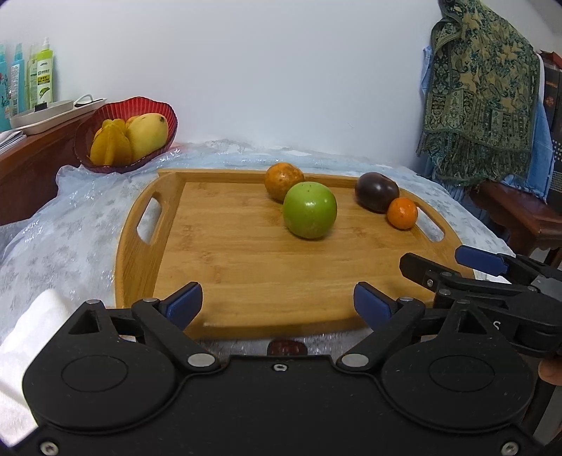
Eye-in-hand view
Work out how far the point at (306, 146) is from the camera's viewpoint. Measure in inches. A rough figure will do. 28 inches
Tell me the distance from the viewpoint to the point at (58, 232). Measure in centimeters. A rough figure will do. 25 centimeters
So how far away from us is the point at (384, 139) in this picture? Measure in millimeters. 734 millimeters
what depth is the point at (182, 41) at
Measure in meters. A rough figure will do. 0.52 meters
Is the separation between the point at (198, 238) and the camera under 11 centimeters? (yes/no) no
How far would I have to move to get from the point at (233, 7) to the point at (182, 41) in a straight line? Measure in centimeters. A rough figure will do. 16 centimeters
